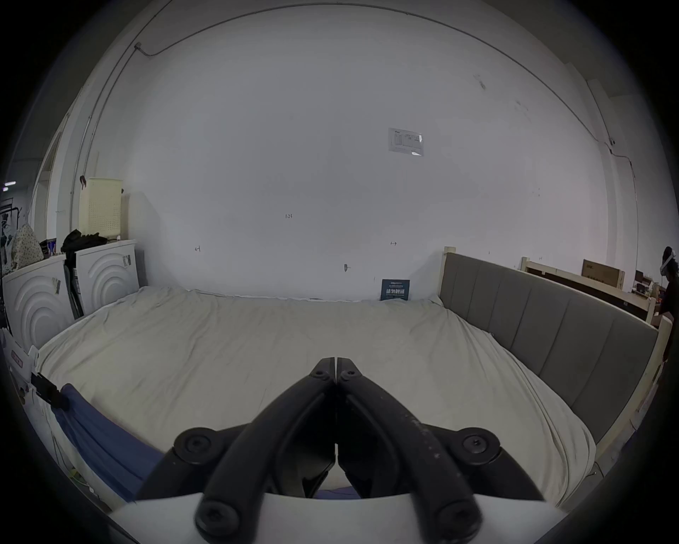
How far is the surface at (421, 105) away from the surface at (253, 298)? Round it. approx 1.60 metres
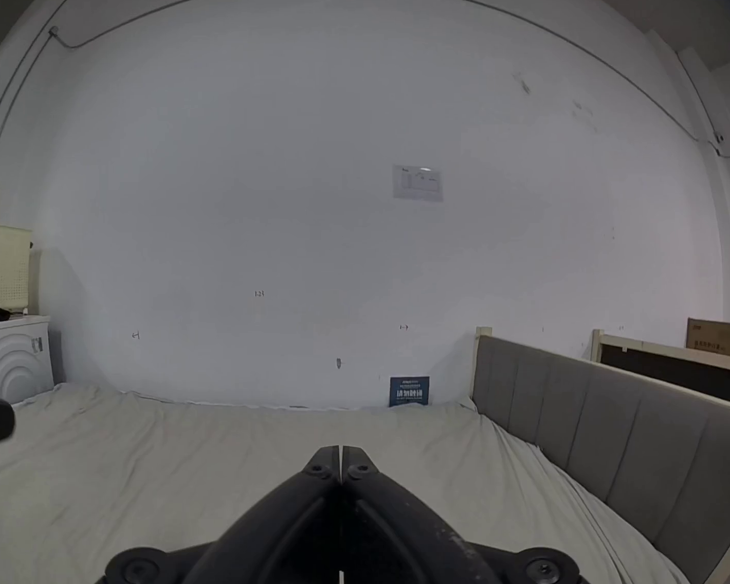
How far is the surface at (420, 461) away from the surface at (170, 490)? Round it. approx 0.63 metres
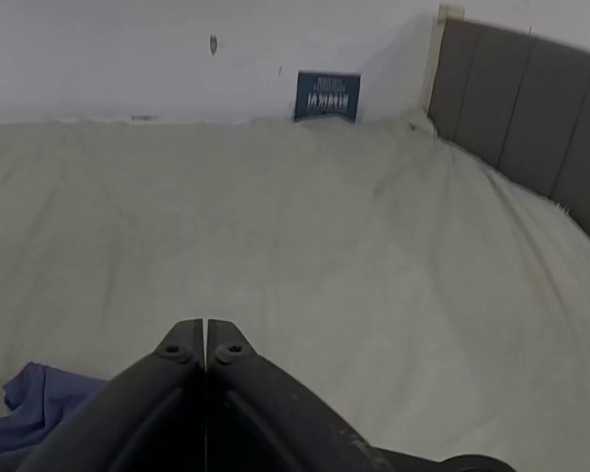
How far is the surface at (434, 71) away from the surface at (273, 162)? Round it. approx 0.57 metres
